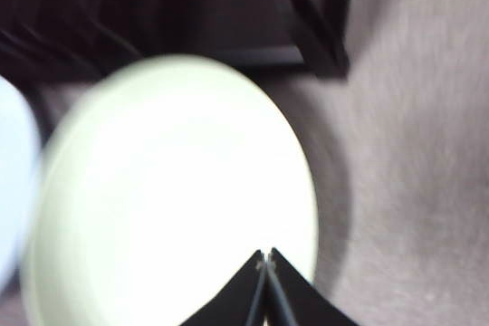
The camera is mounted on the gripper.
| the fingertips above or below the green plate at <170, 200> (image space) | below |
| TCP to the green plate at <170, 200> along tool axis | 0.119 m |
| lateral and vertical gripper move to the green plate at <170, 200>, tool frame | left: 0.060 m and down: 0.032 m |
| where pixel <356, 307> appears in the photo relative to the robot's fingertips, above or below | below |
